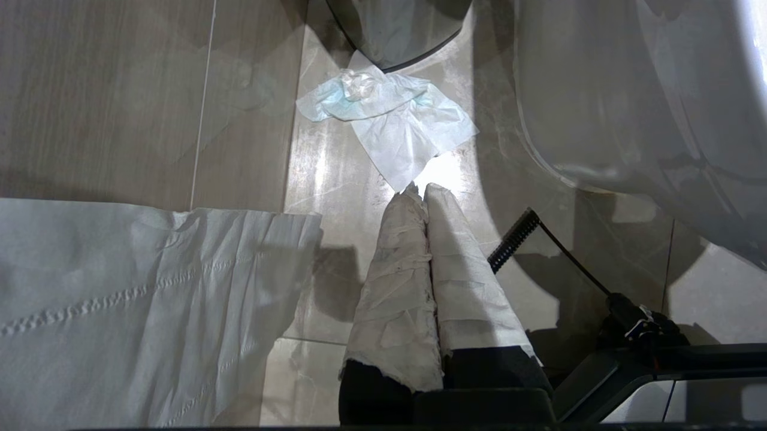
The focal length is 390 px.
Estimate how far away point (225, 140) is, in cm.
39.7
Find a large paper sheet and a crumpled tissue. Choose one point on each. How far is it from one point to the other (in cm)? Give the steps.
Large paper sheet: pixel (150, 299), depth ~ 11.6 cm
Crumpled tissue: pixel (389, 125), depth ~ 60.5 cm
Offset across the image ~ 18.8 cm
Depth offset = 60.5 - 11.6 = 48.9 cm
Total distance = sqrt(offset across the image**2 + depth offset**2) = sqrt(18.8**2 + 48.9**2) = 52.4 cm
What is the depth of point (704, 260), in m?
0.61
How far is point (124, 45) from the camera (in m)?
0.25
